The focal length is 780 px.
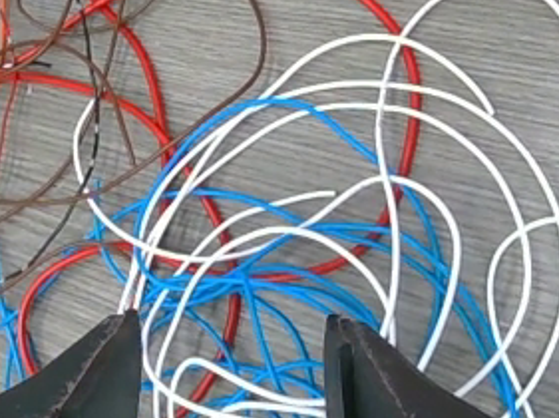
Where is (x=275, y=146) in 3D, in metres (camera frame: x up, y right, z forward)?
(0.021, -0.002, 0.273)

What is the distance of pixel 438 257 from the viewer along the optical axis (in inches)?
9.60

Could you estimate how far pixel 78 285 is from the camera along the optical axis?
0.292 meters

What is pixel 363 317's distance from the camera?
24.9cm

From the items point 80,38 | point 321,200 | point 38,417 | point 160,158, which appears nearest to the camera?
point 38,417

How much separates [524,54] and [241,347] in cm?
13.1

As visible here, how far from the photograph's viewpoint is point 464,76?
9.96 inches

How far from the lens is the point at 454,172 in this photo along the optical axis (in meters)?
0.251

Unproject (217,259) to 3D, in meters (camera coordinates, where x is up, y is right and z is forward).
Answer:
(-0.017, -0.020, 0.255)

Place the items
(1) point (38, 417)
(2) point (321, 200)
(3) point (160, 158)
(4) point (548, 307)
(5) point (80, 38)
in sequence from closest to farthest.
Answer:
(1) point (38, 417)
(4) point (548, 307)
(2) point (321, 200)
(3) point (160, 158)
(5) point (80, 38)

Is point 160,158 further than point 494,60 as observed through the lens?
Yes

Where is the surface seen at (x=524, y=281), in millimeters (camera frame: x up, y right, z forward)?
(-21, 68, 220)

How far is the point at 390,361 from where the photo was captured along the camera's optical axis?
119 millimetres

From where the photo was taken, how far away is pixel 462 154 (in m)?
0.251

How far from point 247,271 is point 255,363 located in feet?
0.106

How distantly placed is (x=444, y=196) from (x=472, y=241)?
1.7cm

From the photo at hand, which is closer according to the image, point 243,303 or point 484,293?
point 484,293

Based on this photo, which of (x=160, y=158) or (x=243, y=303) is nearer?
(x=243, y=303)

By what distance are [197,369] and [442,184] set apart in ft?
0.338

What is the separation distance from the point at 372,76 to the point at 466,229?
2.39 inches

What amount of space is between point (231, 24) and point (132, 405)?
7.27 inches

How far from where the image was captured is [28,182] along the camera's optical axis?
309 millimetres

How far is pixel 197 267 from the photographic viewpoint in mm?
260
